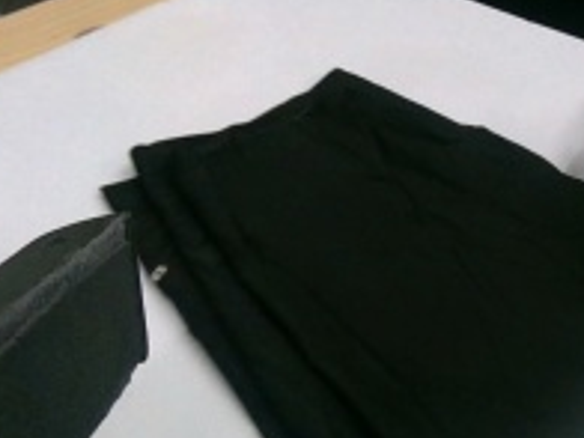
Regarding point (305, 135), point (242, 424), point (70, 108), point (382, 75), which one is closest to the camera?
point (242, 424)

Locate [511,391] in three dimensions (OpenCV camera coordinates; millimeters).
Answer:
(97, 76, 276)

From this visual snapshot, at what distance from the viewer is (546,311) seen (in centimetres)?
30.6

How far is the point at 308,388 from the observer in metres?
0.273

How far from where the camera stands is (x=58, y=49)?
1.577 feet

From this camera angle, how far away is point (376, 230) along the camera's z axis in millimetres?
340

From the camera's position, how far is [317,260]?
32.2 centimetres

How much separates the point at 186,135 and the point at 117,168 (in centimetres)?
4.3

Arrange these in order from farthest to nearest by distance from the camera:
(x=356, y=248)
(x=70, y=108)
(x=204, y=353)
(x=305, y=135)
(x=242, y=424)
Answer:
(x=70, y=108)
(x=305, y=135)
(x=356, y=248)
(x=204, y=353)
(x=242, y=424)

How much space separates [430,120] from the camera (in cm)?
41.1

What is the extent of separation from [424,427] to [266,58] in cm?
31.6

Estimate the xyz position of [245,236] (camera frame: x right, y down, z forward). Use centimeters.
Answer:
(-2.1, 0.9, 32.8)

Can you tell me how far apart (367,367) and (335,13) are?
0.360 meters

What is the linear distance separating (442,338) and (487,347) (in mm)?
21

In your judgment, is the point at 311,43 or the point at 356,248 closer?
the point at 356,248

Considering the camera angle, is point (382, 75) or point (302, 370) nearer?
point (302, 370)

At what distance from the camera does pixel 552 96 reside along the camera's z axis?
0.467 metres

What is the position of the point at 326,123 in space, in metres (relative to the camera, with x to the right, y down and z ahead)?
(0.023, -0.060, 0.405)

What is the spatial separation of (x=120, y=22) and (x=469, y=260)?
0.338 metres

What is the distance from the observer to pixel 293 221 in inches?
13.35

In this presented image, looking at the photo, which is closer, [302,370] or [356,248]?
[302,370]

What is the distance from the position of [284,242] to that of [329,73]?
0.638 ft

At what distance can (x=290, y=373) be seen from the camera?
27.8 cm
